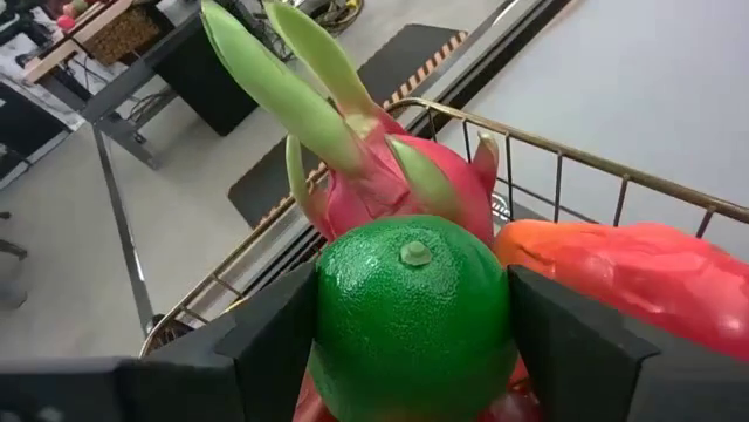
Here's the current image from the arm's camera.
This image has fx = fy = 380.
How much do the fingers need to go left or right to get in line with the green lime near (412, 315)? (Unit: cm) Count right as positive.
-0.2

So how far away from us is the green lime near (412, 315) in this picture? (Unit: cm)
8.6

